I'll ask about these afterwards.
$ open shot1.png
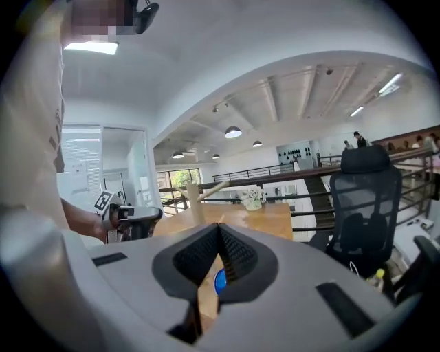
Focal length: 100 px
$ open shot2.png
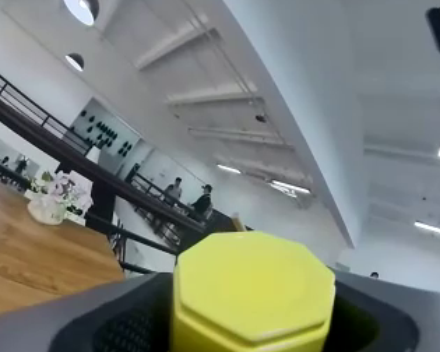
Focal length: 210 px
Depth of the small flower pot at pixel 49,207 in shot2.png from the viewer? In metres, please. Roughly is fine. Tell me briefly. The depth is 0.6 m.
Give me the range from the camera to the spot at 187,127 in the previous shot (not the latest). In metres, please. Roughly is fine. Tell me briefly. 4.5 m, roughly.
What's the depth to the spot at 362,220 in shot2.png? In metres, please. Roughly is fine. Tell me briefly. About 4.3 m from the camera.
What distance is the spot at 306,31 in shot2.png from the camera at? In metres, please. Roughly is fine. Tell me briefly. It's about 1.6 m away.
